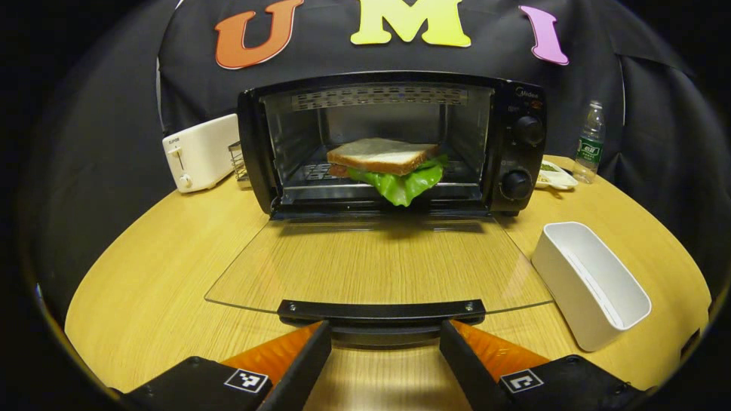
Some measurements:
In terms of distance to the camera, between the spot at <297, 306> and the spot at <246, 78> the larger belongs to the spot at <246, 78>.
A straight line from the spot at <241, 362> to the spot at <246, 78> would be 70 cm long.
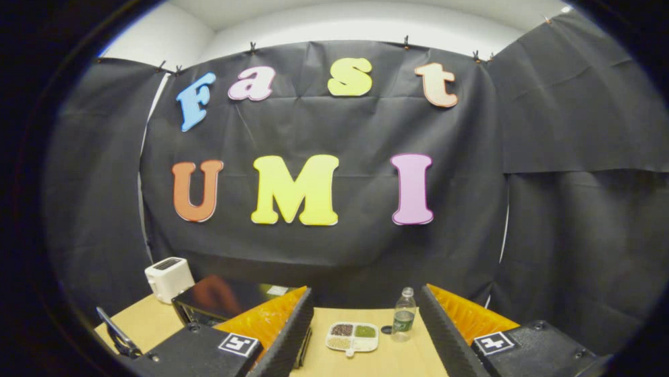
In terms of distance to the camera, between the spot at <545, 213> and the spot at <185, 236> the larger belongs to the spot at <185, 236>.
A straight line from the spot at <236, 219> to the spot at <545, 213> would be 115 cm long.
